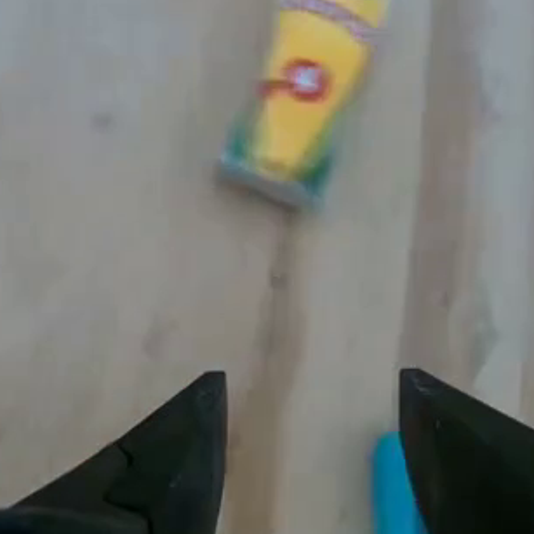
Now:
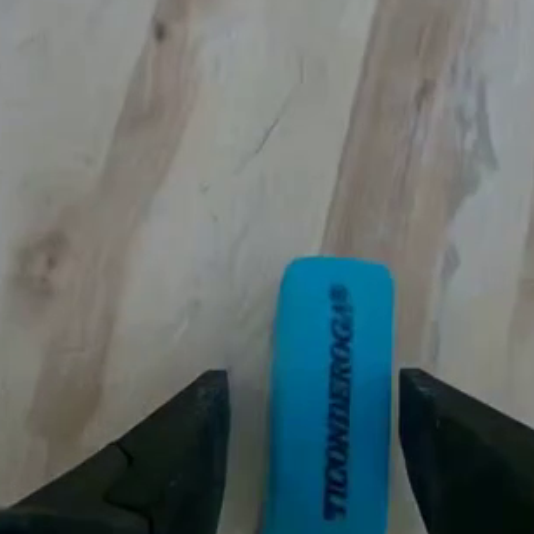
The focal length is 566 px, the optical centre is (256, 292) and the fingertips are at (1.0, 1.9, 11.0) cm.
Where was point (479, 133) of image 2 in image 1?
[485, 318]
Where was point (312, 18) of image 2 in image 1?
[368, 255]
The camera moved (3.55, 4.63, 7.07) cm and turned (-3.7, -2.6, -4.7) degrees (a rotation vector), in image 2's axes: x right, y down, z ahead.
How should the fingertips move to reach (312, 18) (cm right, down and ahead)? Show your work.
Same point in image 1: (368, 255)
Lens distortion: small
Without the rotation = (368, 255) rotated by (3.7, 2.6, 4.7) degrees = (400, 228)
Disparity in y = 228 - 18 = 210 px
Pixels from centre = 228 - 292 = -64 px
Depth = (focal length × move down - pixels from centre × move ahead) / disparity = (566 × 4.63 - (-64) × 7.07) / 210 = (2620.58 - (-452.48)) / 210 = 3073.06 / 210 = 14.6 cm
Right of the camera = (x - centre x) × depth / focal length = (312 - 256) × 14.6 / 566 = 1.4 cm
Down from the camera = (y - centre y) × depth / focal length = (18 - 292) × 14.6 / 566 = -7.1 cm
Offset = (right, down, depth) - fingertips = (1.4, -7.1, 14.6) - (1.0, 1.9, 11.0) = (0.4, -9.0, 3.6) cm
Between the fingers? no
